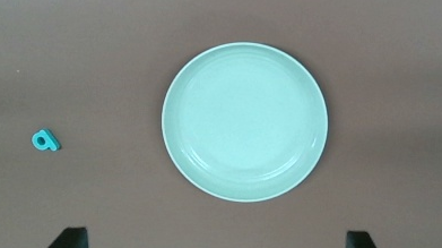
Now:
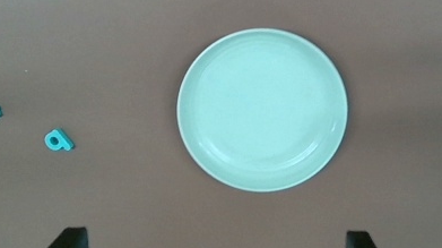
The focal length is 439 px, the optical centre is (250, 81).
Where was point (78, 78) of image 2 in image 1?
[68, 81]
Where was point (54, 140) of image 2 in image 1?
[41, 141]
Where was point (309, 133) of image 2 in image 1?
[290, 146]
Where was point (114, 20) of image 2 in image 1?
[106, 27]
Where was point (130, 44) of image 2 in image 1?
[120, 51]
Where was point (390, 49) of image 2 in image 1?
[373, 69]
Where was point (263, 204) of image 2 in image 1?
[243, 214]
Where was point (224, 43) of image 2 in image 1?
[210, 55]
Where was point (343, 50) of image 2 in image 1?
[326, 67]
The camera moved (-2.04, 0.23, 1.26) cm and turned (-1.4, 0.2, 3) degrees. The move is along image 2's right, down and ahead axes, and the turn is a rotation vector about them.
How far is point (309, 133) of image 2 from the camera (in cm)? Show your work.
Match in image 1: (290, 146)
Lens distortion: small
With the camera's turn undone = (290, 146) rotated by (1.4, -0.2, -3) degrees = (291, 133)
Shift in x = 291 − 309 = -18 px
Pixels from centre = 291 − 250 = 41 px
Depth = (focal length × move right − pixels from centre × move ahead) ÷ shift = (439 × (-2.04) − 41 × 1.26) ÷ (-18) = (-895.56 − 51.66) ÷ (-18) = -947.22 ÷ (-18) = 52.6 cm
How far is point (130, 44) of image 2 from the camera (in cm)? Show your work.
Match in image 1: (120, 51)
Lens distortion: small
With the camera's turn undone = (120, 51) rotated by (1.4, -0.2, -3) degrees = (116, 47)
Shift in x = 116 − 130 = -14 px
Pixels from centre = 116 − 250 = -134 px
Depth = (focal length × move right − pixels from centre × move ahead) ÷ shift = (439 × (-2.04) − (-134) × 1.26) ÷ (-14) = (-895.56 − (-168.84)) ÷ (-14) = -726.72 ÷ (-14) = 51.9 cm
